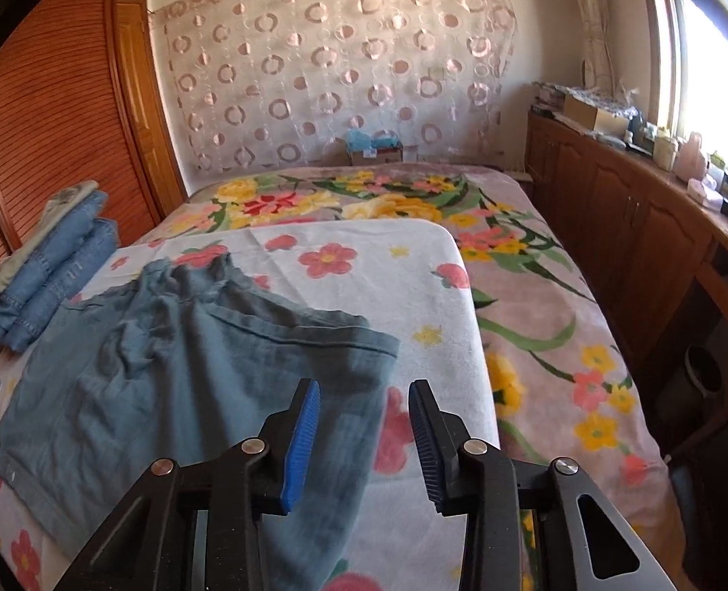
Relative to the camera, the surface at (127, 356) sits at a depth of 216 mm.
A straight line from the surface at (232, 119) to the surface at (414, 142) would be 1188 mm long.
Judging by eye, the surface at (362, 368) is 205 mm from the camera.
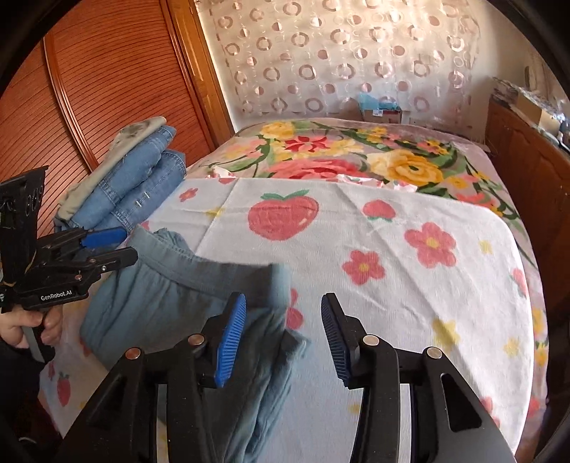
Relative to the camera, the surface at (403, 231) sits at a depth of 194 mm.
A straight line from the surface at (189, 73) to the surface at (263, 95) would be 983 mm long.
Judging by eye, the surface at (189, 73) is 866 mm from the camera.
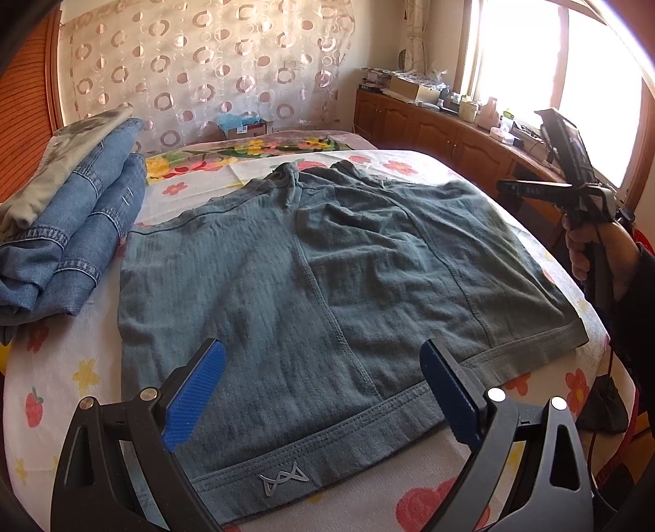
Relative to the camera, the surface at (119, 361) sits at a depth of 123 mm.
A straight line from the surface at (119, 361) to the surface at (440, 235) would be 286 mm long.
Judging by eye, the surface at (181, 191) is 269 mm from the camera.
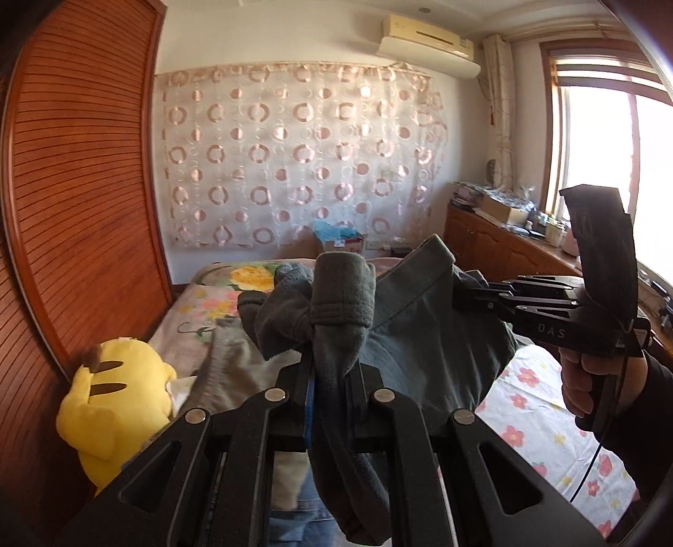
Relative to the camera, the surface at (298, 152) sits at a depth of 1676 mm.
A straight line from the surface at (115, 193) to the surface at (105, 277) would be 270 mm long.
Judging by eye, the surface at (105, 277) is 560 mm from the camera.
